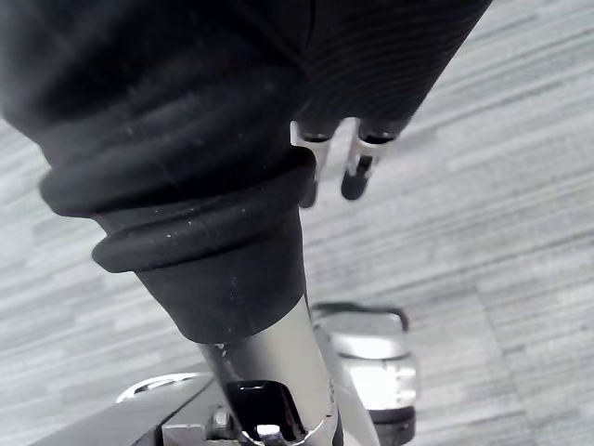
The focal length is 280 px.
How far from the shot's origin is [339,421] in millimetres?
153

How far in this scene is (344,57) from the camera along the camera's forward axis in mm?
72

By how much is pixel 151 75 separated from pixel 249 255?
0.051 metres

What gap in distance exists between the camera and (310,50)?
6.7cm

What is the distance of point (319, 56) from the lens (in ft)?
0.234

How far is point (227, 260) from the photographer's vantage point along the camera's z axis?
0.077 m

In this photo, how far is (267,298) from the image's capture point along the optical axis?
10.9 centimetres

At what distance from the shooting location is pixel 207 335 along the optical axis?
3.97 inches

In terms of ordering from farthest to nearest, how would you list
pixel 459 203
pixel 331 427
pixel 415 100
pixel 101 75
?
pixel 459 203 > pixel 331 427 > pixel 415 100 > pixel 101 75

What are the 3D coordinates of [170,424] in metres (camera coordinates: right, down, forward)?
(-0.053, 0.085, 0.124)

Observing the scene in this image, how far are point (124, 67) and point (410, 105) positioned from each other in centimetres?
8.7

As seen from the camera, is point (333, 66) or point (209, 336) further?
point (209, 336)

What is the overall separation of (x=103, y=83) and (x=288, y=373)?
0.121 meters

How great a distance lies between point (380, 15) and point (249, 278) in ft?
0.262

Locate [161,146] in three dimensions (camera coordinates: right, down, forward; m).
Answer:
(-0.028, -0.019, 0.061)

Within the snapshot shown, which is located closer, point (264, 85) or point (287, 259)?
point (264, 85)

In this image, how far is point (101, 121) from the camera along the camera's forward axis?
6.2cm

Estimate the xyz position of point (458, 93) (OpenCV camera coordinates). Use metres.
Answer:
(0.289, -0.240, 0.478)

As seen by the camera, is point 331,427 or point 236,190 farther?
point 331,427

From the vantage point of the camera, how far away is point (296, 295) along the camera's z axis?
4.67 inches

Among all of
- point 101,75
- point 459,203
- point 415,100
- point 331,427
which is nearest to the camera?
point 101,75

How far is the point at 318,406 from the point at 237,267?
0.096m

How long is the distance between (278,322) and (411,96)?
3.78 inches
